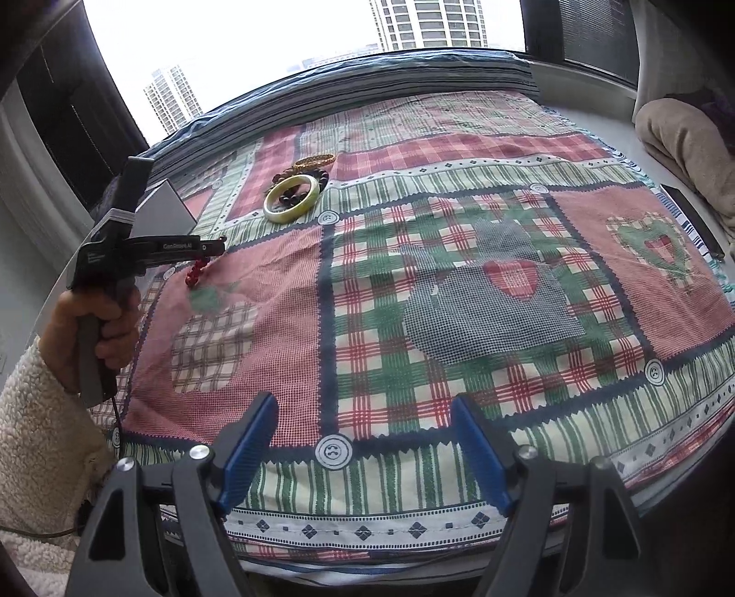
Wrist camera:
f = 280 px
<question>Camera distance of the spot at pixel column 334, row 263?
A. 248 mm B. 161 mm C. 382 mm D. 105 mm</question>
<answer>A.</answer>
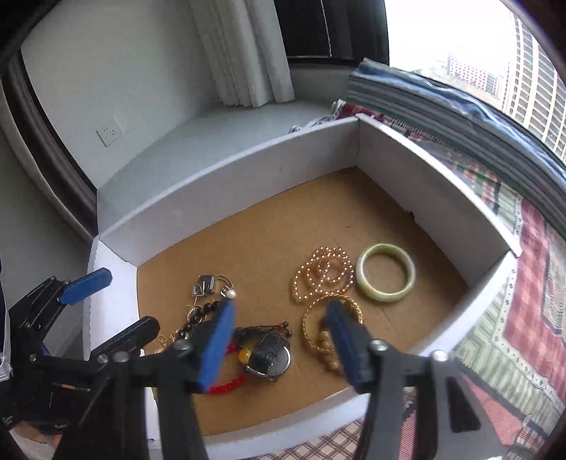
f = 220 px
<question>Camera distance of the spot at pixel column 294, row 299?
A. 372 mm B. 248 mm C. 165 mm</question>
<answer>B.</answer>
